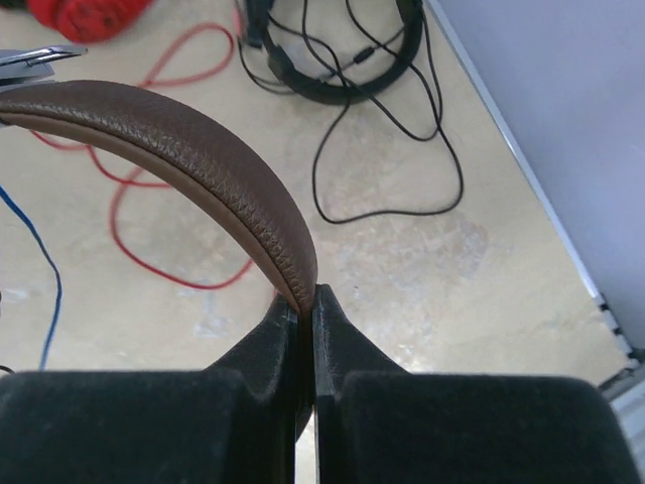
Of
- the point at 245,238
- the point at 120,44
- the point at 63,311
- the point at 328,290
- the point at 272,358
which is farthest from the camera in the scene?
the point at 120,44

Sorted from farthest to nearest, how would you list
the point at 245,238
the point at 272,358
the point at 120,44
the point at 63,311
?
the point at 120,44
the point at 63,311
the point at 245,238
the point at 272,358

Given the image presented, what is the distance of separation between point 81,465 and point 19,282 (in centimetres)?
43.5

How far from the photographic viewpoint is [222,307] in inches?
15.93

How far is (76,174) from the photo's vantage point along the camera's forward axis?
1.307 ft

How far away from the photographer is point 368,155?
44.1 cm

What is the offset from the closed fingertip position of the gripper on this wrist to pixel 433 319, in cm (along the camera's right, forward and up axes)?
(11.5, 28.3, -5.8)

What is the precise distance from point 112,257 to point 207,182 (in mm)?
338

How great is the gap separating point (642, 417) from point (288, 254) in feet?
1.66

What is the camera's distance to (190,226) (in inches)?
16.08

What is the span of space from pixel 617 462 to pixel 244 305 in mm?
391

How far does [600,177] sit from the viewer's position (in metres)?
0.43

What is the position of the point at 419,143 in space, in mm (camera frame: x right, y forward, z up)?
(98, 450, 100)

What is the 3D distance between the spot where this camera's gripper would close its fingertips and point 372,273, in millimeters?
285

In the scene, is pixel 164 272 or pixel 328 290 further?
pixel 164 272

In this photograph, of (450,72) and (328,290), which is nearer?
(328,290)

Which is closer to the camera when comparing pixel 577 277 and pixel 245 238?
pixel 245 238

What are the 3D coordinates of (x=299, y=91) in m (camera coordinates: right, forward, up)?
(-0.022, 0.416, 0.142)

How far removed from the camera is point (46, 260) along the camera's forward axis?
38.7 cm

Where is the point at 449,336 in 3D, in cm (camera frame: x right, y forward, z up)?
(12.5, 43.3, -9.3)

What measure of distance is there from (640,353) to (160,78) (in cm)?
56.8

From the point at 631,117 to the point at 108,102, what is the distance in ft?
1.39

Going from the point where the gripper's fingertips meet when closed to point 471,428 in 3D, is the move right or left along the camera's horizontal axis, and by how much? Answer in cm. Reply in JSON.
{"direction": "right", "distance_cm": 1.7}

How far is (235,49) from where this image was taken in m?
0.43

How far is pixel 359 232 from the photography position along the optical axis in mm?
431

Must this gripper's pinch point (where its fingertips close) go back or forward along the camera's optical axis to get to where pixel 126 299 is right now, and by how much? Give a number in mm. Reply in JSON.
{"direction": "forward", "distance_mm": 244}

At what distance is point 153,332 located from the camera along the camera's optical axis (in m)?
0.39
